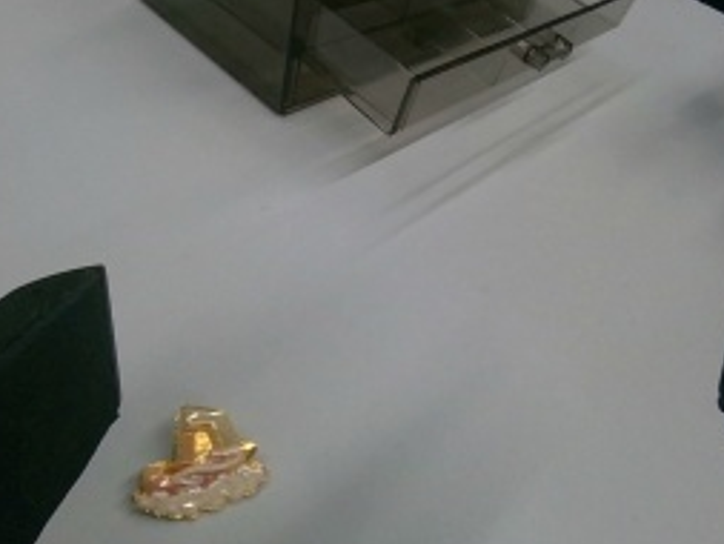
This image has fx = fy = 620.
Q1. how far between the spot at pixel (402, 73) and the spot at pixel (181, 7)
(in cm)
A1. Around 15.1 cm.

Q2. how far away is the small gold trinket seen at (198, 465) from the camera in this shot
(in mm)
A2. 193 mm or so.

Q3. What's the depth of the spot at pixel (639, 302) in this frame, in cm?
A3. Depth: 28.8 cm.

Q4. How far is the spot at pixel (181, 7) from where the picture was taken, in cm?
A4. I'd estimate 33.1 cm.

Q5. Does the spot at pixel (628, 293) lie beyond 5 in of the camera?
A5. yes

